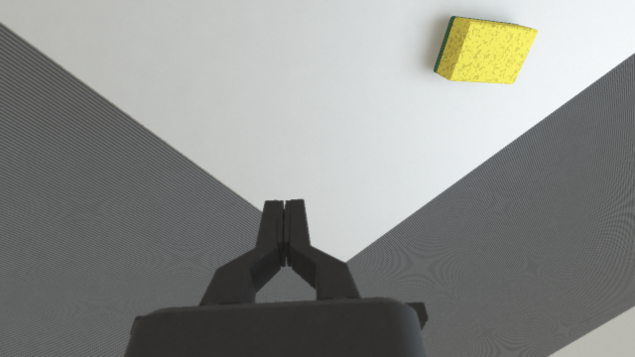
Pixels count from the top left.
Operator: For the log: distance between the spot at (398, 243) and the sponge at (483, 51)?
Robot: Approx. 1.462 meters
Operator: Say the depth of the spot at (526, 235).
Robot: Approx. 2.005 meters
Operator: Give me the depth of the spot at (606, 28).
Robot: Approx. 0.410 meters
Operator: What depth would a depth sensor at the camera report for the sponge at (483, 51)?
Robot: Approx. 0.345 meters
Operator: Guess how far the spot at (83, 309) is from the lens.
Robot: Approx. 1.390 meters
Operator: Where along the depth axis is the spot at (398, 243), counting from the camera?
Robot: Approx. 1.710 meters
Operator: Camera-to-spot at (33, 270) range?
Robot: Approx. 1.215 meters
